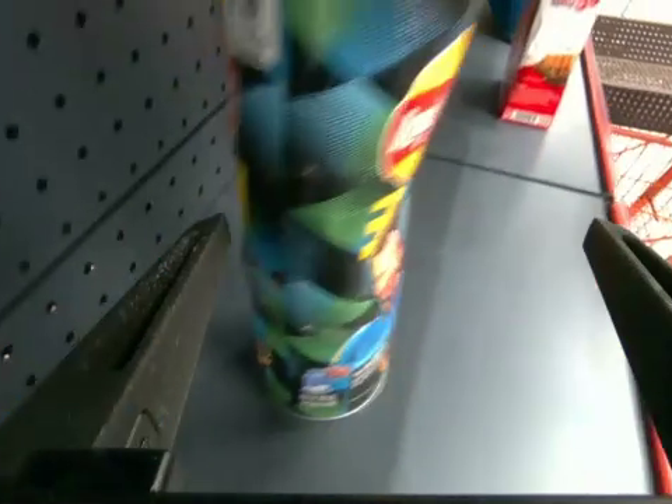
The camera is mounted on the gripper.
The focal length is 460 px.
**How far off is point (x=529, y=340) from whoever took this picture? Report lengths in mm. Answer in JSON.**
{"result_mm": 252}

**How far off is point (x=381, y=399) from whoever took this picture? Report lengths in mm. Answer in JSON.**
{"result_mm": 222}

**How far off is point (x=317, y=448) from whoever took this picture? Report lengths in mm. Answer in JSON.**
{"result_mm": 203}

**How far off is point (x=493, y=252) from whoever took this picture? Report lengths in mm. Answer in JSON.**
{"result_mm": 300}

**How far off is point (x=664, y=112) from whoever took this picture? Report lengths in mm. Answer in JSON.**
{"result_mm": 665}

